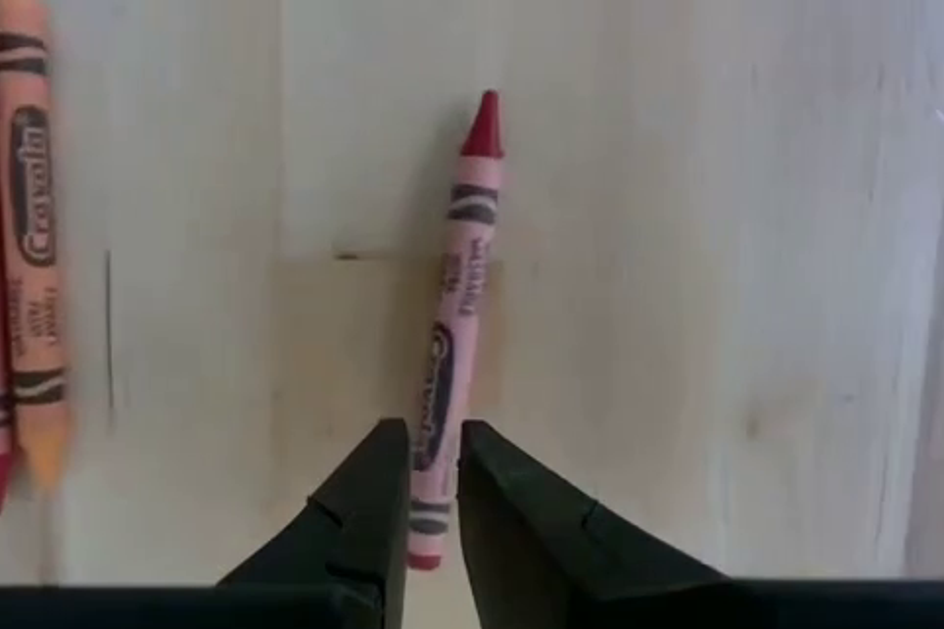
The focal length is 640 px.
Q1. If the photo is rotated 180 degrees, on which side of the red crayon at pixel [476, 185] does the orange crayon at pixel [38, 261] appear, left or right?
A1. Right

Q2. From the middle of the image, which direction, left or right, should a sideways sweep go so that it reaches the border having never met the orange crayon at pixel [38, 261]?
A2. Right

